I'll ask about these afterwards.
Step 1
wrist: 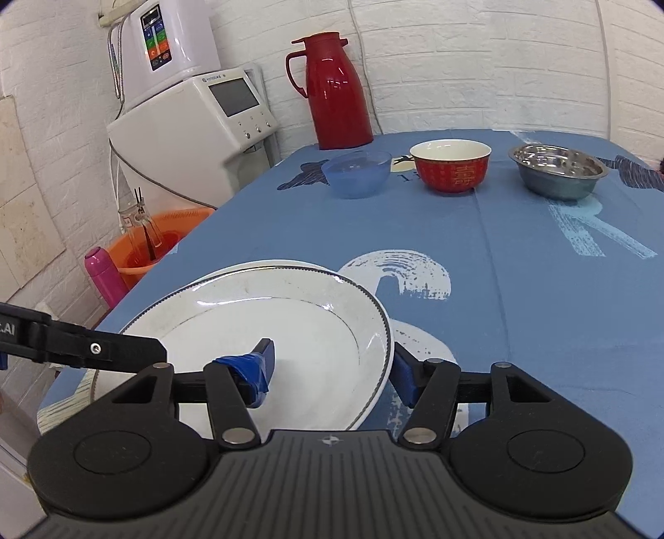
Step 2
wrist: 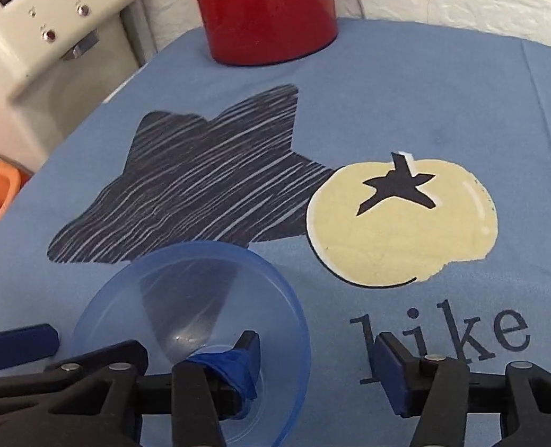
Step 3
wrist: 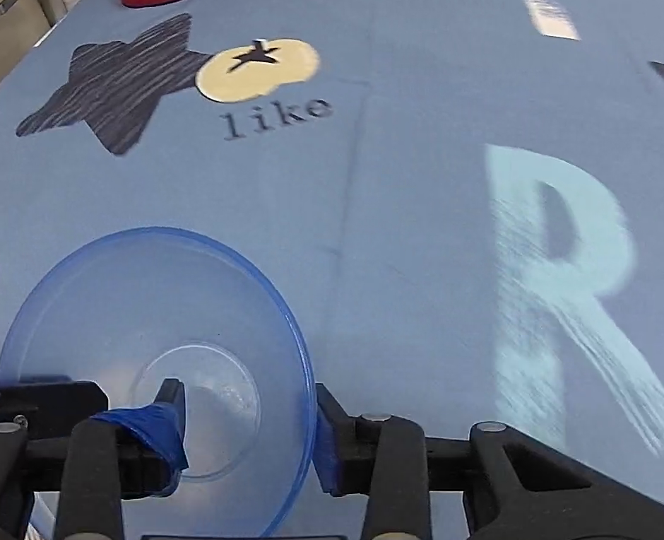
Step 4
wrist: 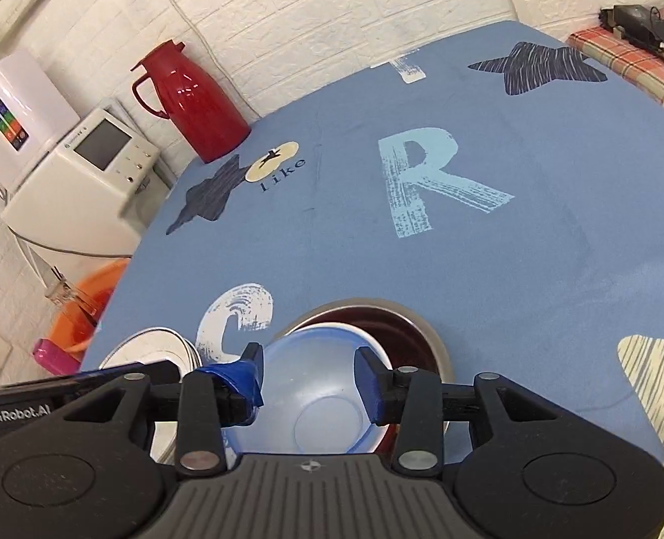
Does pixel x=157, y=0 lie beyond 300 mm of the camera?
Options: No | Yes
Yes
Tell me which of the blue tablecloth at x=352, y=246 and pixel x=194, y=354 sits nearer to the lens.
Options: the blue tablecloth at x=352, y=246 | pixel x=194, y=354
pixel x=194, y=354
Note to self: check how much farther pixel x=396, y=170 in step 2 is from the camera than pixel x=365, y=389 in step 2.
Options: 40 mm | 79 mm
79 mm
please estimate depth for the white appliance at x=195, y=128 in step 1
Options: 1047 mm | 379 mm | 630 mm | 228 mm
630 mm
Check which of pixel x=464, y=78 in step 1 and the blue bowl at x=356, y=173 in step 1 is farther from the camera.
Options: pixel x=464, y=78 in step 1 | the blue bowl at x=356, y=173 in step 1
pixel x=464, y=78 in step 1
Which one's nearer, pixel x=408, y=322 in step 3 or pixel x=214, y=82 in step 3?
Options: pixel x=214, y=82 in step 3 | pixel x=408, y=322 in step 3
pixel x=408, y=322 in step 3
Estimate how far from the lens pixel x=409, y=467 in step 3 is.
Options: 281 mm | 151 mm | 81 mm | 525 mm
81 mm
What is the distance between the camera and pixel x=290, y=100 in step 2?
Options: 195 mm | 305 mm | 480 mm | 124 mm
305 mm
